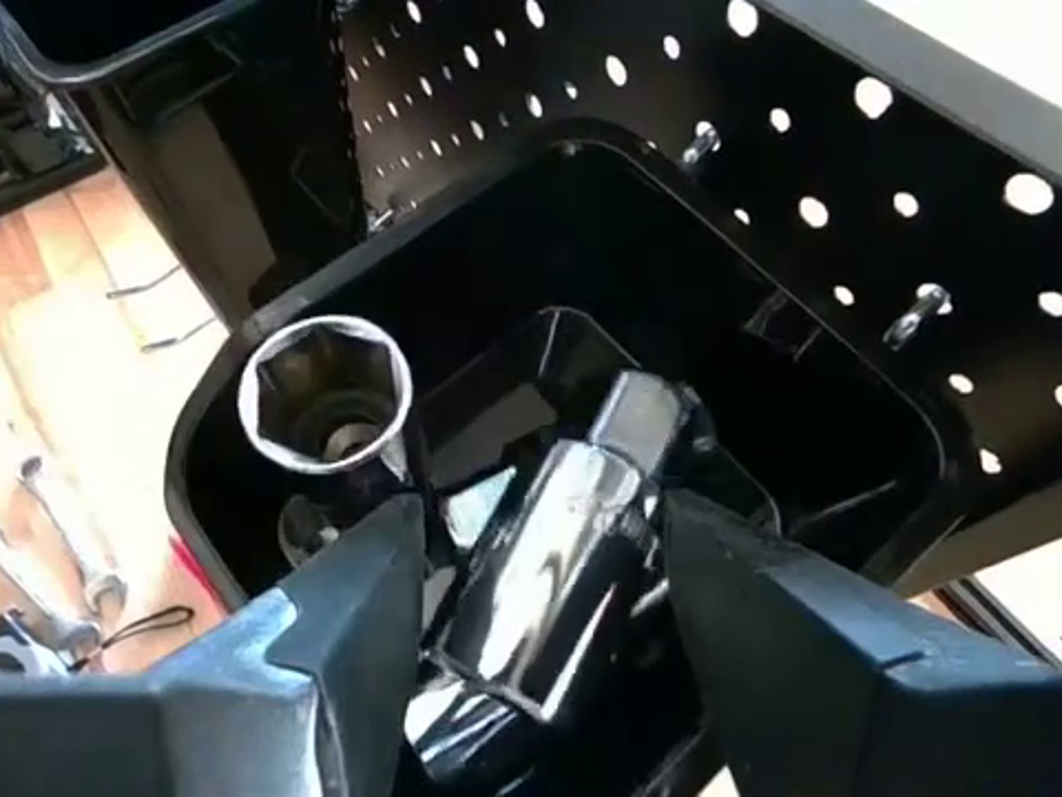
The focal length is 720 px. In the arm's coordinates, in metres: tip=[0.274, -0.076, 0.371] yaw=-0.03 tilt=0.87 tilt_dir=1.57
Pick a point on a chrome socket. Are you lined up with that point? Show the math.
Chrome socket: at (569, 532)
Spot straight below the gripper: (549, 542)
Gap right in the picture ~ 0.004 m
Gap up in the picture ~ 0.002 m
Picture right, in the arm's axes = (cos(yaw), sin(yaw)) = (cos(-0.03), sin(-0.03)) = (1.000, -0.030)
Picture up, in the arm's axes = (-sin(yaw), cos(yaw)) = (0.030, 1.000)
Move = gap right * picture right + gap up * picture up = 0.004 * (1.000, -0.030) + 0.002 * (0.030, 1.000) = (0.004, 0.002) m
New position = tip + move = (0.274, -0.076) + (0.004, 0.002) = (0.278, -0.074) m
Distance to move = sqrt(0.004**2 + 0.002**2) = 0.004 m
Lined up (within 0.02 m)? 0.004 < 0.02, so yes
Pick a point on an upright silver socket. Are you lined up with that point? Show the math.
Upright silver socket: at (324, 399)
Spot straight below the gripper: (549, 542)
Gap right in the picture ~ -0.039 m
Gap up in the picture ~ 0.026 m
Picture right, in the arm's axes = (cos(yaw), sin(yaw)) = (cos(-0.03), sin(-0.03)) = (1.000, -0.030)
Picture up, in the arm's axes = (-sin(yaw), cos(yaw)) = (0.030, 1.000)
Move = gap right * picture right + gap up * picture up = -0.039 * (1.000, -0.030) + 0.026 * (0.030, 1.000) = (-0.038, 0.027) m
New position = tip + move = (0.274, -0.076) + (-0.038, 0.027) = (0.236, -0.049) m
Distance to move = sqrt((-0.038)**2 + 0.027**2) = 0.047 m
Lined up (within 0.02 m)? 0.047 >= 0.02, so no
